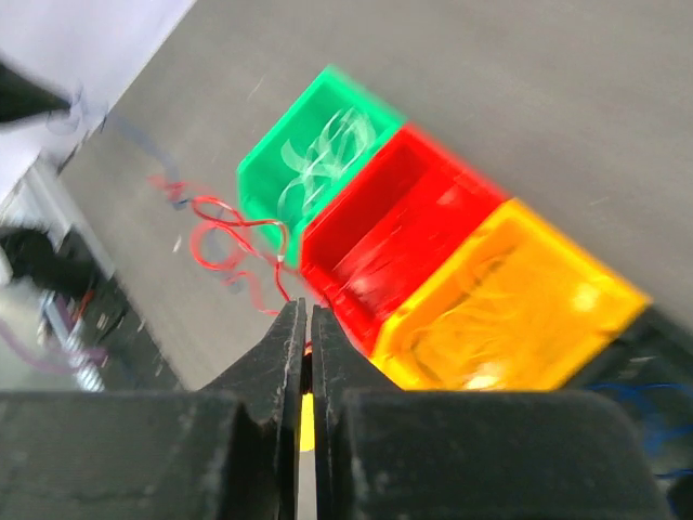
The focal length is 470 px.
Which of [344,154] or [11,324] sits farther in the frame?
[11,324]

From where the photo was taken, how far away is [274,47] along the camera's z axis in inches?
25.54

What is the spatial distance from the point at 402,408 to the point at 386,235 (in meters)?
0.467

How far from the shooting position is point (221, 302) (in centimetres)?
56.2

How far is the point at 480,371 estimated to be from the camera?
426 mm

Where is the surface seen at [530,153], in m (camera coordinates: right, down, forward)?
(0.179, -0.104, 0.469)

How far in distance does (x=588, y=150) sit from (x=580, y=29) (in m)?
0.136

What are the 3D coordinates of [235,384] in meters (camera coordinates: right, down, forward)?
(-0.020, 0.022, 0.082)

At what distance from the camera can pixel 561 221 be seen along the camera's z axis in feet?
1.444

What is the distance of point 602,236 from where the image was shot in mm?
423

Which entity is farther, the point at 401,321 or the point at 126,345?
the point at 126,345

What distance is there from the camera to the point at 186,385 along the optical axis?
0.548 meters

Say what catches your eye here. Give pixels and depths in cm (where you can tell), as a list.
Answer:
- curly red cable (230, 233)
- black tray (679, 428): 36.3 cm

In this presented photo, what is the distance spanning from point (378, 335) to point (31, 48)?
712 mm

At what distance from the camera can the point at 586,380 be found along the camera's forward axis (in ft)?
1.138

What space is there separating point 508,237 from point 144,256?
478 millimetres

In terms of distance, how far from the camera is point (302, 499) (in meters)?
0.458

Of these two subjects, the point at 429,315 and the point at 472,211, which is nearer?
the point at 429,315
